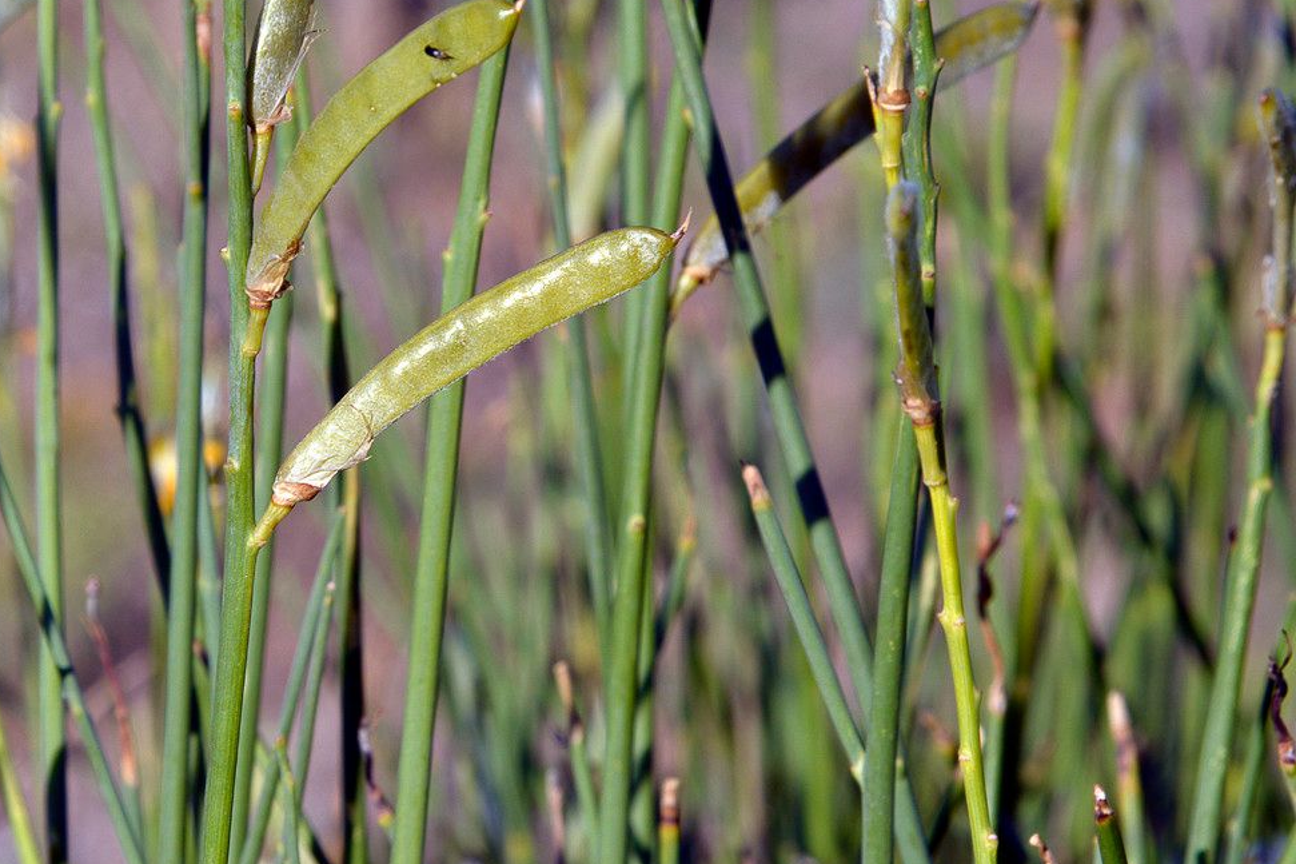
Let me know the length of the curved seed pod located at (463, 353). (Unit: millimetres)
72
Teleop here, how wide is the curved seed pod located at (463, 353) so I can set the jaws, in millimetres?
8
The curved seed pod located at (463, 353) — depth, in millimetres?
282
